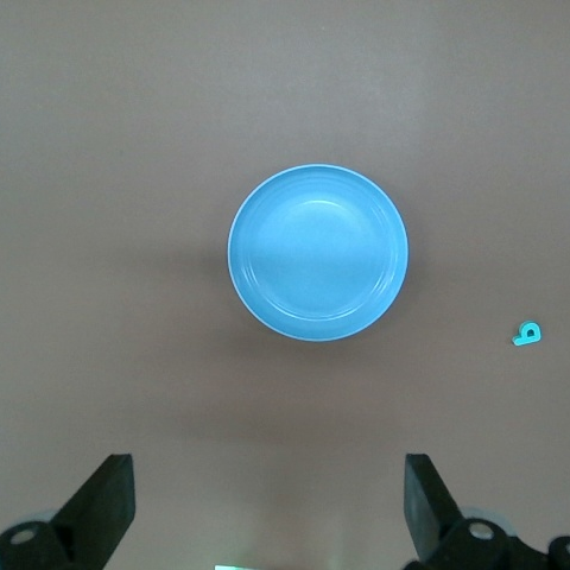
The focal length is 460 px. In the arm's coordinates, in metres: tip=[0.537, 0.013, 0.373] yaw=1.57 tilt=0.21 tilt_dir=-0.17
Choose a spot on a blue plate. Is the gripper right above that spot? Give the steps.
Blue plate: at (317, 248)
Spot straight below the gripper: (301, 250)
Offset right in the image ≈ 0.019 m
Offset up in the image ≈ 0.001 m
Image right, in the arm's axes = (cos(yaw), sin(yaw)) = (cos(1.57), sin(1.57)) = (0.001, 1.000)
Image up, in the arm's axes = (-sin(yaw), cos(yaw)) = (-1.000, 0.001)
Move = offset right × image right + offset up × image up = 0.019 × (0.001, 1.000) + 0.001 × (-1.000, 0.001) = (-0.001, 0.019) m
Target = tip + move = (0.537, 0.013) + (-0.001, 0.019) = (0.536, 0.032) m
Distance to move = √((-0.001)² + 0.019²) = 0.019 m
Lined up (within 0.02 m)? 0.019 < 0.02, so yes
